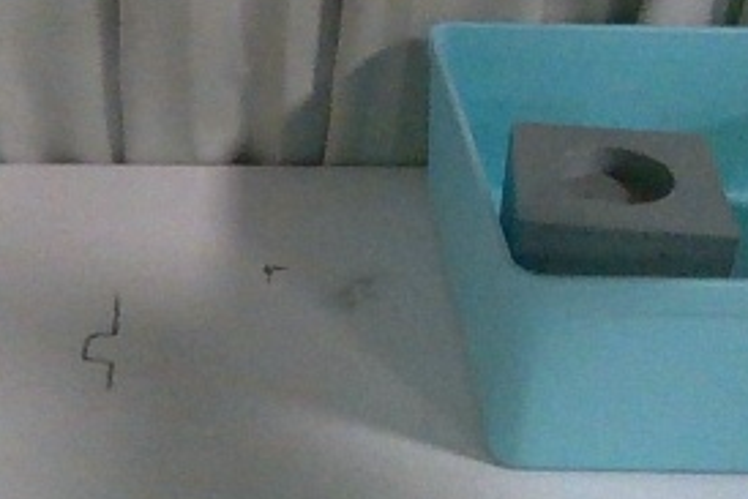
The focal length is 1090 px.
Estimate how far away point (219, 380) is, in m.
0.50
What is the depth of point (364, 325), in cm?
53.4
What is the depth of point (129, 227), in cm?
60.5
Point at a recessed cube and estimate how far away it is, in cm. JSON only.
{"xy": [607, 203], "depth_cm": 46.7}
